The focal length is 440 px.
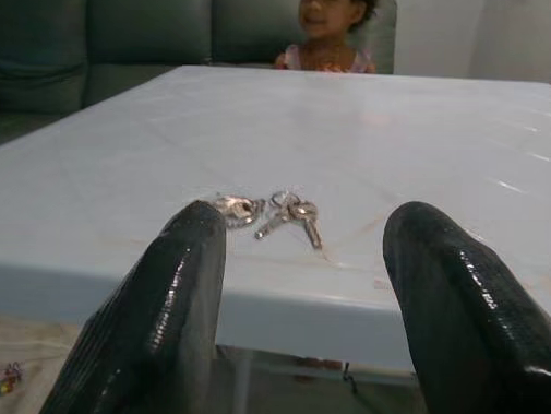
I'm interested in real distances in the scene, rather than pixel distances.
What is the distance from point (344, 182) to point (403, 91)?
1.588ft

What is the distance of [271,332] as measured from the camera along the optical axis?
0.232m

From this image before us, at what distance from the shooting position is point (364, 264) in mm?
267

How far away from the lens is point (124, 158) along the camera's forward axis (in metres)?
0.419

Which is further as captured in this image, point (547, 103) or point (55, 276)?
point (547, 103)

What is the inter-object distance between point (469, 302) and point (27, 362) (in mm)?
1267

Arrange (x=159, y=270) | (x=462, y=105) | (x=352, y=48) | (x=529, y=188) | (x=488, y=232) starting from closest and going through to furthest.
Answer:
(x=159, y=270) < (x=488, y=232) < (x=529, y=188) < (x=462, y=105) < (x=352, y=48)

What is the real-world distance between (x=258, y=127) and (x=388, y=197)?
0.232 meters

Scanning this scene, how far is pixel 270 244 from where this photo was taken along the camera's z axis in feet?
0.933

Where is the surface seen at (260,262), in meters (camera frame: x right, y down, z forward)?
(-0.009, 0.033, 0.265)

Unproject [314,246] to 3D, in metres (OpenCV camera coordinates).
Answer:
(0.025, 0.025, 0.284)

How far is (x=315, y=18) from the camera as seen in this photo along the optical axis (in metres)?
0.947

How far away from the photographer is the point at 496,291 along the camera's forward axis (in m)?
0.067

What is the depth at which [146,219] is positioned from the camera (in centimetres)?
31.0

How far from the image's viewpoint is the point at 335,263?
26.7 cm

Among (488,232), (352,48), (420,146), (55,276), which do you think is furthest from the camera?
(352,48)

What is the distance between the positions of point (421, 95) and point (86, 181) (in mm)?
604

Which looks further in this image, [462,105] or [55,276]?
[462,105]

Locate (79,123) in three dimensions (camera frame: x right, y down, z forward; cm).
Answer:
(-23.4, -9.9, 52.4)

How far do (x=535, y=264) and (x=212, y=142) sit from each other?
1.051ft

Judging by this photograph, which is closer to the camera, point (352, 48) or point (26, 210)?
point (26, 210)

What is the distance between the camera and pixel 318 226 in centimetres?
30.8

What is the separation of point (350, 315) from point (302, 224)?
0.093 meters
